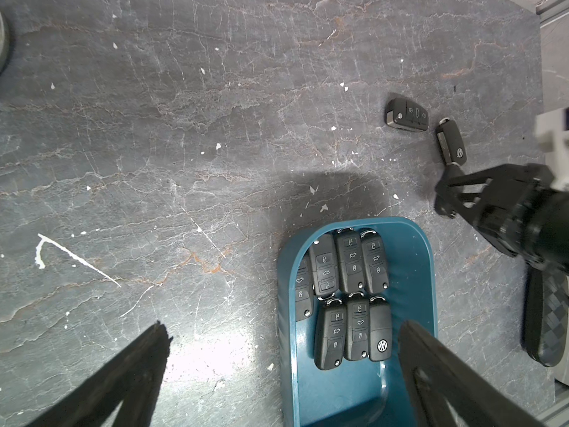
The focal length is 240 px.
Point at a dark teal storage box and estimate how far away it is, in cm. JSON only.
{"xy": [358, 393], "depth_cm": 28.6}
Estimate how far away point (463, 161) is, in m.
0.350
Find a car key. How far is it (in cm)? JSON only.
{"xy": [356, 351], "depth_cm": 26.7}
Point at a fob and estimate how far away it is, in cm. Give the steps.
Location: (330, 331)
Edge pixels: (315, 332), (345, 336)
Size in the image = sqrt((345 - 315)^2 + (336 - 332)^2) = 30 px
Actual size: about 3.4 cm
Distance = focal length * actual size / size in the image = 240 * 3.4 / 30 = 27.2 cm
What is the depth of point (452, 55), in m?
0.372
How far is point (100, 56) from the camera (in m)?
0.203
